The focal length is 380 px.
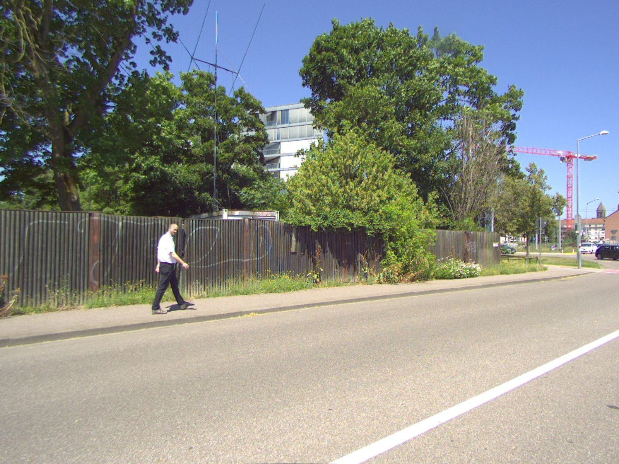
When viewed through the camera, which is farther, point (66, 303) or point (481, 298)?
point (481, 298)

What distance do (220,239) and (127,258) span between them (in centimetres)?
248

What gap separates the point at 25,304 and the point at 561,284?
649 inches

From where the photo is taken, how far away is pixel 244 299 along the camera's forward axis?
941 cm

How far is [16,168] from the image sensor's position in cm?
1789

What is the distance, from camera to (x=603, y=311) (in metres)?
8.74

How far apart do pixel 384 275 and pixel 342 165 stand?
6369mm

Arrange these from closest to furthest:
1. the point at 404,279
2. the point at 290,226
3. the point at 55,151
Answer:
the point at 290,226, the point at 404,279, the point at 55,151

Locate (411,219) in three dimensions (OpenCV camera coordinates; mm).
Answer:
(4681, -539, 17708)

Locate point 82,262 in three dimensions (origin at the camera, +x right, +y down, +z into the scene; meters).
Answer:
(-5.11, 0.66, 8.38)

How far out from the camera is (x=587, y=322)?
734 cm

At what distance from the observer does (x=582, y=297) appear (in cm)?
1093

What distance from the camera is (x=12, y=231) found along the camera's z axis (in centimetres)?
759

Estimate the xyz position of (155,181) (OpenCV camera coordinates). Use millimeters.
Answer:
(-11191, -3526, 27198)

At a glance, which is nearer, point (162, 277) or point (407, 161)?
point (162, 277)

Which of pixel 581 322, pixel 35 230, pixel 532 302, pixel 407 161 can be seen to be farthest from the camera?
pixel 407 161

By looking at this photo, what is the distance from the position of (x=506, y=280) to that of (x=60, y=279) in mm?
15367

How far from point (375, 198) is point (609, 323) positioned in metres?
10.2

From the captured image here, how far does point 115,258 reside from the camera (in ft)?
28.8

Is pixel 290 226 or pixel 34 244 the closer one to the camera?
pixel 34 244

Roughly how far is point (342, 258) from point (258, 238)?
355cm

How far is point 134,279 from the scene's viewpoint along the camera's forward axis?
9.02 m

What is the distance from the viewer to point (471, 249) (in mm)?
19060
